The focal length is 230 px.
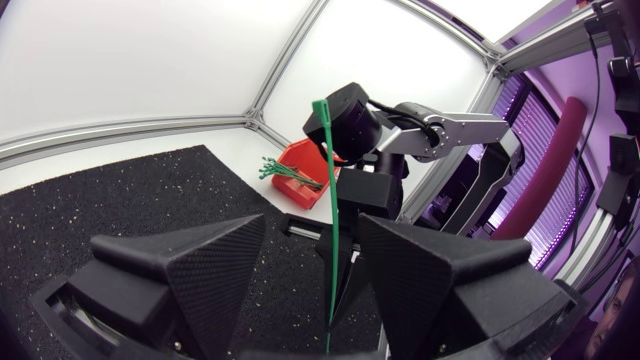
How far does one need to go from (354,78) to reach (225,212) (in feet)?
2.108

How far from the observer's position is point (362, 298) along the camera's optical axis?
394mm

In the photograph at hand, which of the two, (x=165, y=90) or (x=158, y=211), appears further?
(x=165, y=90)

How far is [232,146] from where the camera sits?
691 millimetres

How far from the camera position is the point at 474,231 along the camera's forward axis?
1.555 meters

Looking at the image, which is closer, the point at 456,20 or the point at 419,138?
the point at 419,138

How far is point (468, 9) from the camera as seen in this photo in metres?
0.465

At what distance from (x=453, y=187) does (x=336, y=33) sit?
1.154 meters

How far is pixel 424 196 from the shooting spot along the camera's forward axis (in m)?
0.746

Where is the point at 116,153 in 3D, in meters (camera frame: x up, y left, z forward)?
(0.020, 0.412, 0.351)

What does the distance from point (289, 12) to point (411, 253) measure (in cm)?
85.7

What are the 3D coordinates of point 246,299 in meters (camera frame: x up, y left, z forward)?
(-0.197, 0.093, 0.276)

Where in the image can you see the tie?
(335, 211)

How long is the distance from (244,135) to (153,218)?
0.557 metres

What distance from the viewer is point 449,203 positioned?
1253 millimetres

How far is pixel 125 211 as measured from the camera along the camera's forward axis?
0.865 feet

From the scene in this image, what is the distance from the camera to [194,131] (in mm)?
624

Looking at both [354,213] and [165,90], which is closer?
[354,213]
